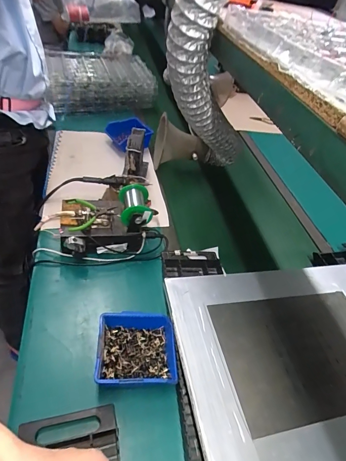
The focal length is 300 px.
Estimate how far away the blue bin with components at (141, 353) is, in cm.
52.2
